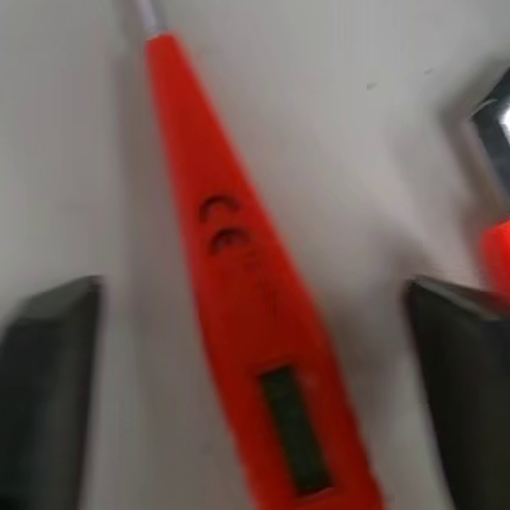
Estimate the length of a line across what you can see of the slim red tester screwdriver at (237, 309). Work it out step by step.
Actual span ≈ 1.6 cm
Edge pixels: (198, 323), (307, 286)
Apparent span = sqrt((307 - 198)^2 + (323 - 286)^2) = 115 px
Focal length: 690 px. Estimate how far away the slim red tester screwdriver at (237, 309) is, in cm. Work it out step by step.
Distance = focal length * actual span / apparent span = 690 * 1.6 / 115 = 9.6 cm
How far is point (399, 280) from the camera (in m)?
0.11
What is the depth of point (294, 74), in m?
0.11
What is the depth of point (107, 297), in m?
0.10
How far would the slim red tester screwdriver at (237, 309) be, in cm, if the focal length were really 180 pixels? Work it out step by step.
Distance = focal length * actual span / apparent span = 180 * 1.6 / 115 = 2.5 cm
